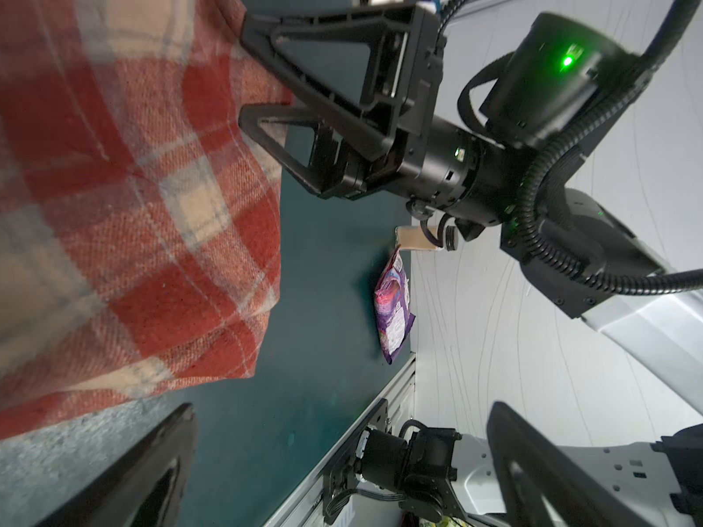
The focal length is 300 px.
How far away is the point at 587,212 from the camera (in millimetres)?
214

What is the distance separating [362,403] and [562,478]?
42.2 centimetres

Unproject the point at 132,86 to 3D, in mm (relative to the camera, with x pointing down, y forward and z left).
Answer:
(-76, 130, 101)

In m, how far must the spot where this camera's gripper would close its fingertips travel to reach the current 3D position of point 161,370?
0.116

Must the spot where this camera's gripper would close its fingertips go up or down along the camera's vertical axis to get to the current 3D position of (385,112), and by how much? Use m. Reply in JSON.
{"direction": "up", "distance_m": 0.116}

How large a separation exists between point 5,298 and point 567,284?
0.285 m

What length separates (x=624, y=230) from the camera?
21.5 cm

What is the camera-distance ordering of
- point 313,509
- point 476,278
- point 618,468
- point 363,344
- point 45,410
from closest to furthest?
point 45,410 → point 618,468 → point 313,509 → point 363,344 → point 476,278

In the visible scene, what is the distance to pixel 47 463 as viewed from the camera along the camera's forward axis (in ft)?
0.454

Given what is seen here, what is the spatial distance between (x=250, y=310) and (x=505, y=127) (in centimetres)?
20.0

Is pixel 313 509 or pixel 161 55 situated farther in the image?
pixel 313 509

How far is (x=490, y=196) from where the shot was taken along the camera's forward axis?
212 millimetres

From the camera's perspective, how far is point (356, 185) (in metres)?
0.209

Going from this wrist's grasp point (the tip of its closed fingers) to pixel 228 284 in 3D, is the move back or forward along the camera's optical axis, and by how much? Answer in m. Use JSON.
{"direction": "forward", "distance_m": 0.081}

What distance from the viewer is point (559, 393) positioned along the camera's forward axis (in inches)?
23.72

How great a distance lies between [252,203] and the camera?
0.200 metres

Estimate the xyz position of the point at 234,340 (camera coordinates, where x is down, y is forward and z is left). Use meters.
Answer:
(0.047, 0.193, 0.077)

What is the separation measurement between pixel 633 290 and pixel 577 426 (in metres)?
0.557

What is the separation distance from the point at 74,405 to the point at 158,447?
105mm

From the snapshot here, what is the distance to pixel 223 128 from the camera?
184 mm

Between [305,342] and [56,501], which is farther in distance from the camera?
[305,342]

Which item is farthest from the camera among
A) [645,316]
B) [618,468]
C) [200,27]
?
[618,468]

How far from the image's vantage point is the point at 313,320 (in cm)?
33.3

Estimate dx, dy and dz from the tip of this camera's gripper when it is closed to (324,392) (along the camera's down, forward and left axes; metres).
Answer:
(0.097, 0.265, 0.030)

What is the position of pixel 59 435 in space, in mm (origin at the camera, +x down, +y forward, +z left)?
(79, 142, 143)

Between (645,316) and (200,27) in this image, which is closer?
(200,27)

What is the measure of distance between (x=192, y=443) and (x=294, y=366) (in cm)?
22.0
